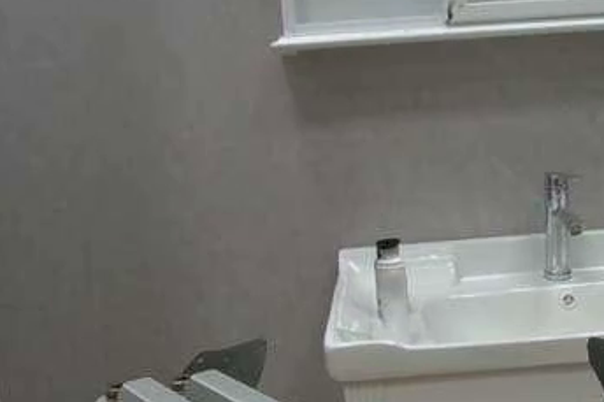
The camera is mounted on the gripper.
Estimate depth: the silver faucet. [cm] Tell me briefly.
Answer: In this image, the depth of the silver faucet is roughly 122.1 cm.
